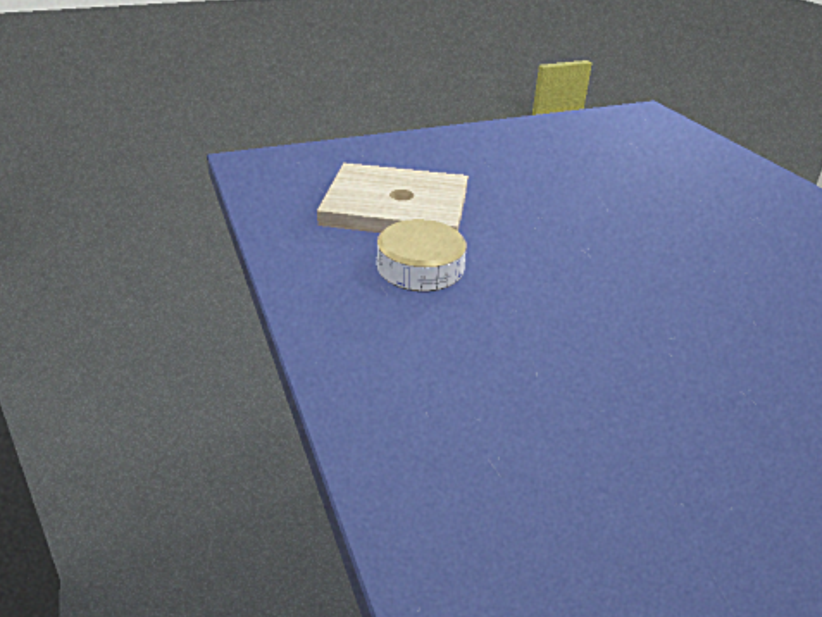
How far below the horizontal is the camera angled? 36°
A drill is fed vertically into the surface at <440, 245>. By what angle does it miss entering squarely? 0°
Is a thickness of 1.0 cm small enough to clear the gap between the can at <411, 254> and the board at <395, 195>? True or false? True
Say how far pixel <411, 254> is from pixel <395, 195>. 16.3 cm
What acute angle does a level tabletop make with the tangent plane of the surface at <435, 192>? 0°
